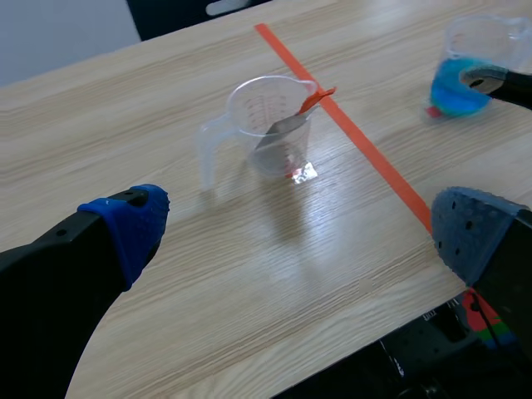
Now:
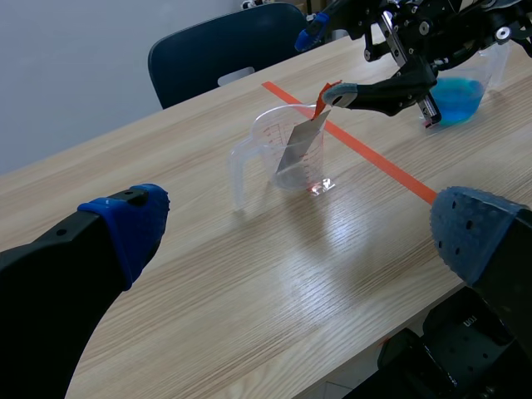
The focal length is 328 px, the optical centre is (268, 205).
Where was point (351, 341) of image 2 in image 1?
[306, 362]
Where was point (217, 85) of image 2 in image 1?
[204, 14]
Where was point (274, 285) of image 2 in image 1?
[235, 288]
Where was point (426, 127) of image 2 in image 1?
[429, 115]
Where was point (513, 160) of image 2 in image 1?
[512, 172]
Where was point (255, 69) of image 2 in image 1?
[250, 2]
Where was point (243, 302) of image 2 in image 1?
[200, 304]
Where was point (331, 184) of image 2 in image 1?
[313, 172]
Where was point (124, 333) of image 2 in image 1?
hidden
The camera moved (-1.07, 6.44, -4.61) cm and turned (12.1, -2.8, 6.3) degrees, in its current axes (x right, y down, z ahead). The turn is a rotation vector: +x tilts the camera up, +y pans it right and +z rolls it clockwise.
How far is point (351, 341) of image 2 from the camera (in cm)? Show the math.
In image 1: (306, 362)
Lens distortion: small
With the camera's turn undone = (306, 362) rotated by (-12.1, 2.8, -6.3) degrees = (353, 453)
Disparity in y = 453 − 341 = 112 px
Pixels from centre = 453 − 205 = 248 px
Depth = (focal length × move down − pixels from centre × move ahead) ÷ disparity = (328 × 6.44 − 248 × (-4.61)) ÷ 112 = (2112.32 − (-1143.28)) ÷ 112 = 3255.6 ÷ 112 = 29.1 cm
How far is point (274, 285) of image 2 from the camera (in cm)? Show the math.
In image 1: (235, 288)
Lens distortion: small
With the camera's turn undone = (235, 288) rotated by (-12.1, 2.8, -6.3) degrees = (263, 369)
Disparity in y = 369 − 285 = 84 px
Pixels from centre = 369 − 205 = 164 px
Depth = (focal length × move down − pixels from centre × move ahead) ÷ disparity = (328 × 6.44 − 164 × (-4.61)) ÷ 84 = (2112.32 − (-756.04)) ÷ 84 = 2868.36 ÷ 84 = 34.1 cm
